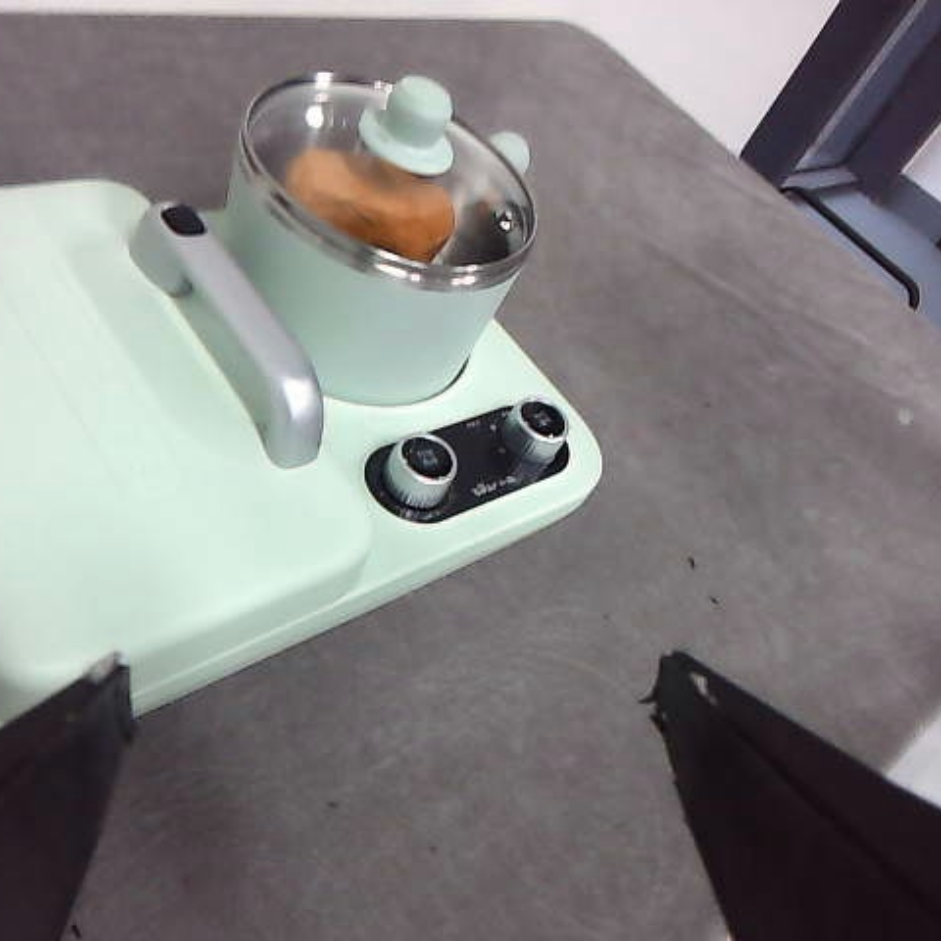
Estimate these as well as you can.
1. Please report the distance between the lens and the potatoes at 340,195. Answer in a sentence.
The potatoes at 340,195 lie at roughly 0.442 metres from the camera.
2. From the wrist cam's point of view, where is the potatoes at 340,195 relative to the gripper's aim, horizontally and vertically? Answer in a sentence.
You point straight at the potatoes at 340,195 after moving 0.028 metres left and 0.045 metres up.
3. Along the approach vector, what's the offset from the TCP to the lid at 483,220? Answer in a sentence.
The forward distance from the fingertips along the tool axis to the lid at 483,220 is 0.378 metres.
4. Gripper vs the lid at 483,220 in the camera picture: move up or move down to point straight at it? Answer in a sentence.
The gripper, to aim squarely at the lid at 483,220, must move in the image up.
5. How much lateral travel brings the tool tip in line with the lid at 483,220? Answer in a sentence.
The TCP must translate sideways to align with the lid at 483,220, by 0.045 metres right.
